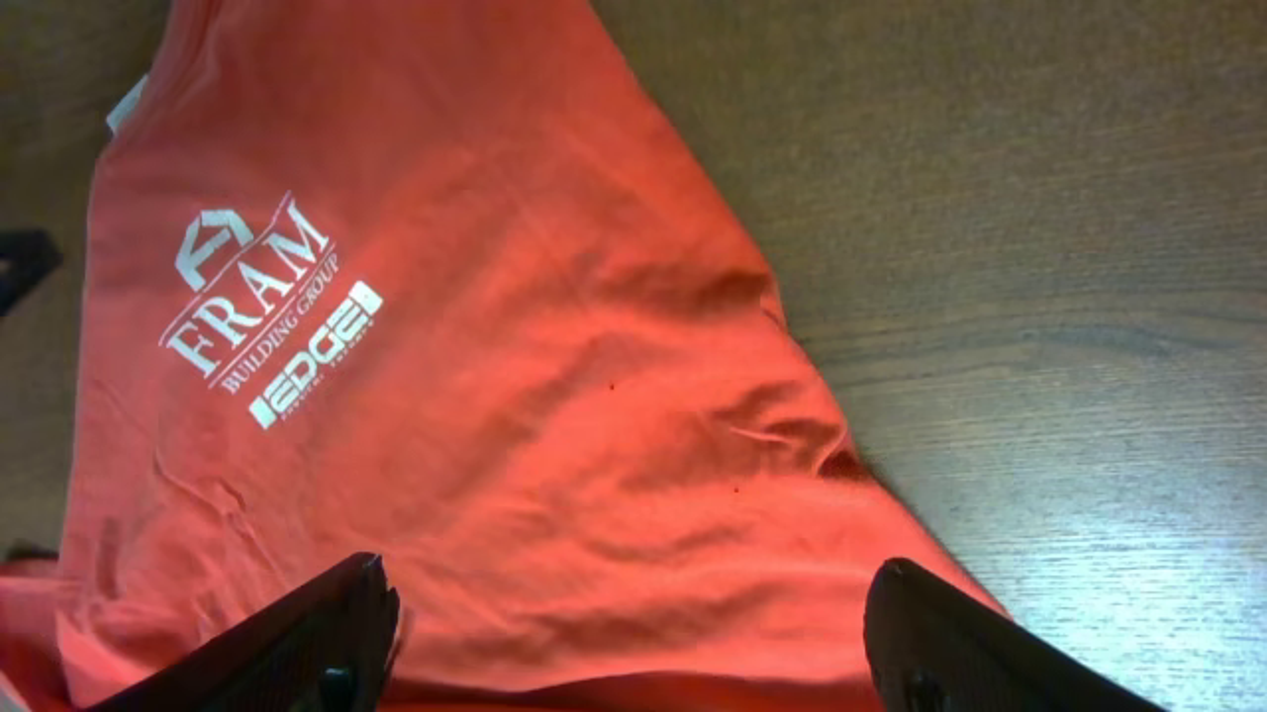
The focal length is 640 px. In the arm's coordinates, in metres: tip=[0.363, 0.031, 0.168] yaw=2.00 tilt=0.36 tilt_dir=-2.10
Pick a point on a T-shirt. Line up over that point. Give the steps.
T-shirt: pixel (442, 358)
Going straight down, the gripper lands at: (720, 382)
Offset right in the picture ≈ -0.126 m
Offset up in the picture ≈ 0.005 m
Picture right, in the arm's axes = (cos(yaw), sin(yaw)) = (cos(2.00), sin(2.00)) = (-0.416, 0.909)
Picture up, in the arm's axes = (-sin(yaw), cos(yaw)) = (-0.909, -0.416)
Move = offset right × picture right + offset up × picture up = -0.126 × (-0.416, 0.909) + 0.005 × (-0.909, -0.416) = (0.048, -0.117) m
New position = tip + move = (0.363, 0.031) + (0.048, -0.117) = (0.411, -0.086) m
Distance to move = √(0.048² + (-0.117)²) = 0.126 m
Lined up before the move (within 0.02 m)? 0.126 ≥ 0.02, so no
